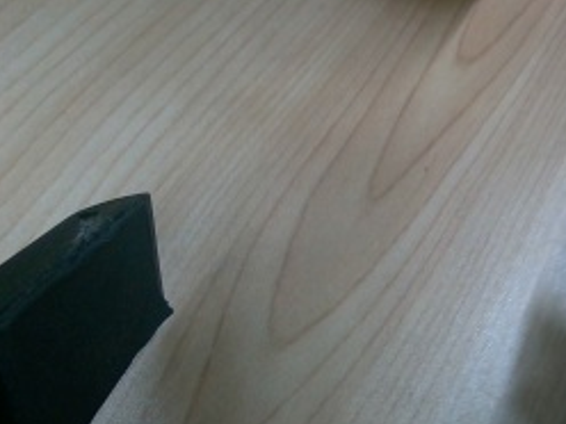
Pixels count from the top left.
> Find the distance between the spot at (334, 347) and the camera.
Roughly 100 mm from the viewpoint.
> Find the distance between the spot at (364, 17) and the camera.
Roughly 139 mm from the viewpoint.
> Find the distance between the spot at (405, 64) and the camera.
Roughly 130 mm from the viewpoint.
> Find the distance between the spot at (103, 381) and the camera.
Roughly 76 mm from the viewpoint.
> Find the distance between the spot at (542, 197) and the camera.
Roughly 110 mm from the viewpoint.
> Find the distance between the spot at (117, 90) and the camera.
Roughly 132 mm from the viewpoint.
> Find the distance between the spot at (103, 381) and the spot at (364, 17).
approx 113 mm
> Need depth of the spot at (156, 21) from the camera.
Its depth is about 142 mm.
